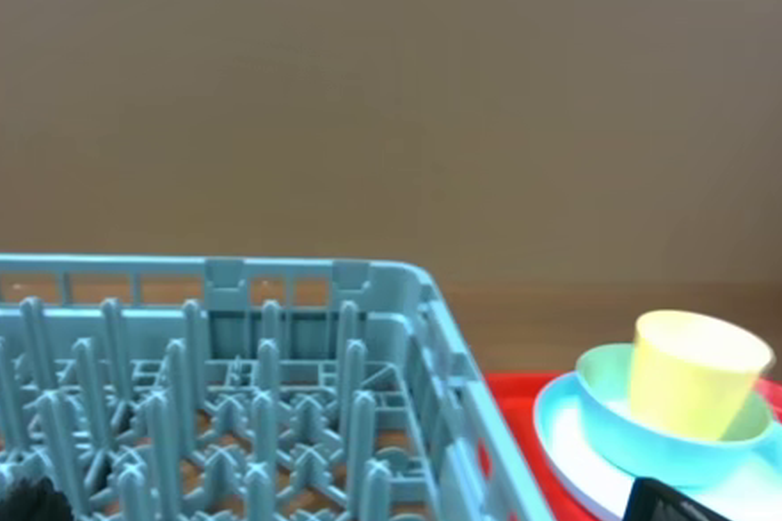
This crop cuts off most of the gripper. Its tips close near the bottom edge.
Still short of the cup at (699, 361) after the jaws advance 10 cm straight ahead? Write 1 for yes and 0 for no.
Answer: 1
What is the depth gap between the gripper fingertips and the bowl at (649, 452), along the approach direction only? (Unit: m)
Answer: About 0.203 m.
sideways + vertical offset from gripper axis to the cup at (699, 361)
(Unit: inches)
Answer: Right: 8.2 in, down: 4.3 in.
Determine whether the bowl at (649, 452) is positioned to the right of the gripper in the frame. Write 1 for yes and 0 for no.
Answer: 1
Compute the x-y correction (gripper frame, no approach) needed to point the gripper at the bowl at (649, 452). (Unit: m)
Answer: Right: 0.184 m, down: 0.163 m.
